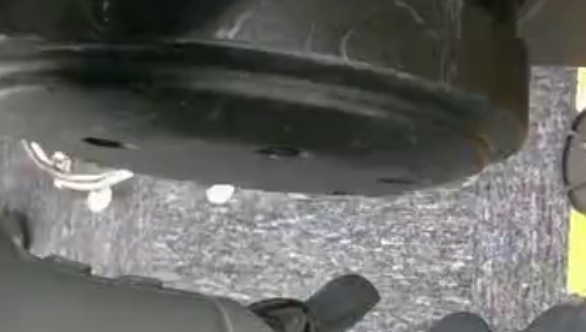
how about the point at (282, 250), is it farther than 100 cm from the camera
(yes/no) no
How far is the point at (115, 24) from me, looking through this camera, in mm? 112 mm
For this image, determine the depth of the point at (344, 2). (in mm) 110 mm
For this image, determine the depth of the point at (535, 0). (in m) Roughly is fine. 0.15 m
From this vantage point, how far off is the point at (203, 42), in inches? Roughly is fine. 4 in
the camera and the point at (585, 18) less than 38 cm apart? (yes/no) yes
